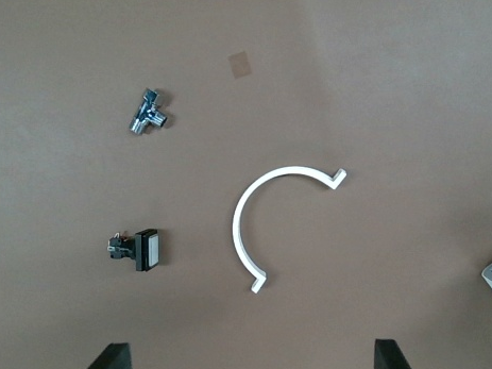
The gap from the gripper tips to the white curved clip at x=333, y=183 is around 38 cm.
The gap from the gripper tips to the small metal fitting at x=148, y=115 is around 42 cm.
